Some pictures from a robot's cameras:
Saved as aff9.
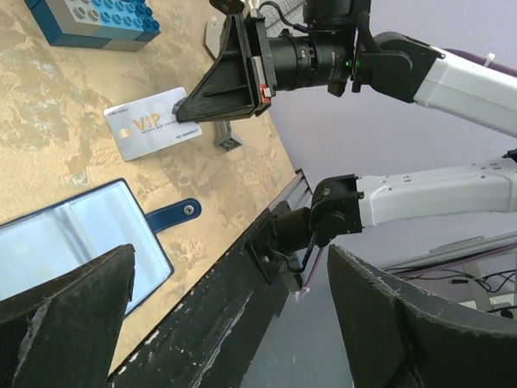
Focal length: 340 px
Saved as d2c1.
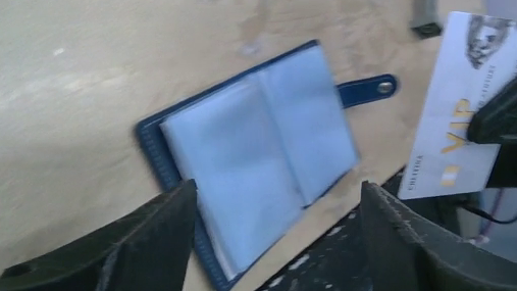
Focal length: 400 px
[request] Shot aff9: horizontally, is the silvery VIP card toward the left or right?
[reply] left
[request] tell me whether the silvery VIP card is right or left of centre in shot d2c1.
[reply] right
